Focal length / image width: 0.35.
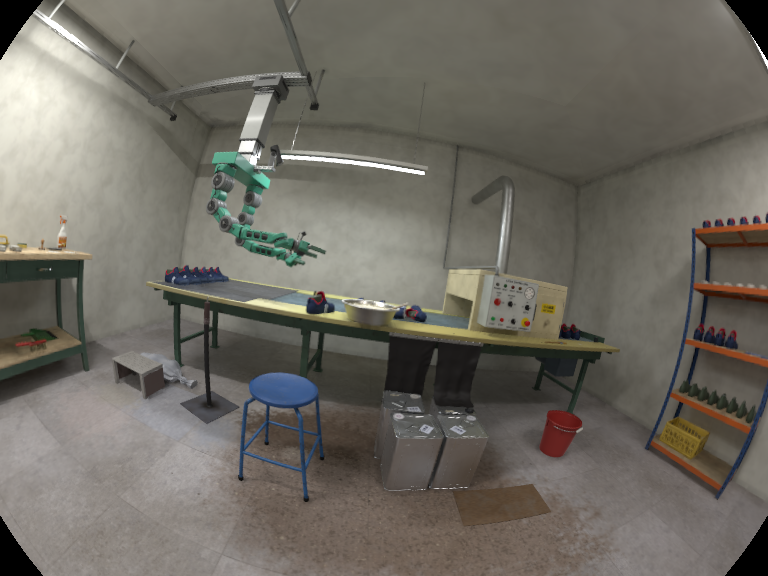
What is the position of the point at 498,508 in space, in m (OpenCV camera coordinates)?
(0.562, 1.083, 0.922)

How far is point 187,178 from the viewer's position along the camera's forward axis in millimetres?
2732

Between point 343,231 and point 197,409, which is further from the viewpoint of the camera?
point 343,231

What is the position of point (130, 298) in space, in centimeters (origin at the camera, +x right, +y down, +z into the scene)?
(-285.0, 11.8, 206.9)

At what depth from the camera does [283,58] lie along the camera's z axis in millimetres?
1635

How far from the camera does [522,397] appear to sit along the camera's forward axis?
2.368m

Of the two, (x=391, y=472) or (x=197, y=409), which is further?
(x=197, y=409)

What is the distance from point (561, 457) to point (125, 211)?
4.410 meters

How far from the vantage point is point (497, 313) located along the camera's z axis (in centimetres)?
159.8

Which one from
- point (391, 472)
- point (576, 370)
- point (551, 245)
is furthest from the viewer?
point (551, 245)

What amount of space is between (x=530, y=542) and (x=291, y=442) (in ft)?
4.471

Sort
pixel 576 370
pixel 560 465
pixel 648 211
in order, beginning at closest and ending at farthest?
pixel 560 465
pixel 648 211
pixel 576 370

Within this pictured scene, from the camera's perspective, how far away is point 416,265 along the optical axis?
311.2 centimetres

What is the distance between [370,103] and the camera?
2.376m

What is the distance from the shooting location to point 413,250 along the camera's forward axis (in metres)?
3.099

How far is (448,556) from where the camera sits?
65.7 cm

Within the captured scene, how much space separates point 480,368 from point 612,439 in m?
1.952

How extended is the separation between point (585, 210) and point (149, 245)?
5.696m

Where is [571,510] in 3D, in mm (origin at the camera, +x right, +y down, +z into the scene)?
(975, 1157, 805)

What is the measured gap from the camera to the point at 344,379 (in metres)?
2.396

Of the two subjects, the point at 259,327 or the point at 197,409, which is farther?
the point at 259,327

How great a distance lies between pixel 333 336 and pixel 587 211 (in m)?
3.838

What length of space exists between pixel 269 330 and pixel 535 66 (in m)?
3.829
